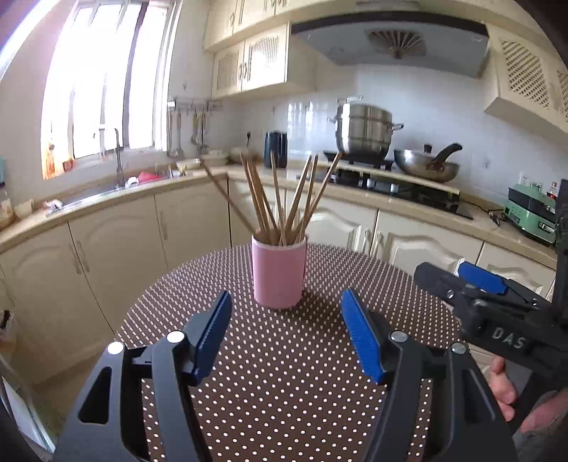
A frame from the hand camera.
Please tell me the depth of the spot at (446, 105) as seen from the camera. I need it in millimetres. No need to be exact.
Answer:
789 mm
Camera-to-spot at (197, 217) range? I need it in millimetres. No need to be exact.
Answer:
1070 mm
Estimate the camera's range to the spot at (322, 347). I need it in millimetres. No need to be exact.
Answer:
269 mm
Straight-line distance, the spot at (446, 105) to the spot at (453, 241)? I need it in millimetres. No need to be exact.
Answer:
838 mm
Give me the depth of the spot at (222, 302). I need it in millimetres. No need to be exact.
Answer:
103 mm
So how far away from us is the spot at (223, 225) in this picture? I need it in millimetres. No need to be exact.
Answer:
1220 mm
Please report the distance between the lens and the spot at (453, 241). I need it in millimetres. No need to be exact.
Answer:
573 mm
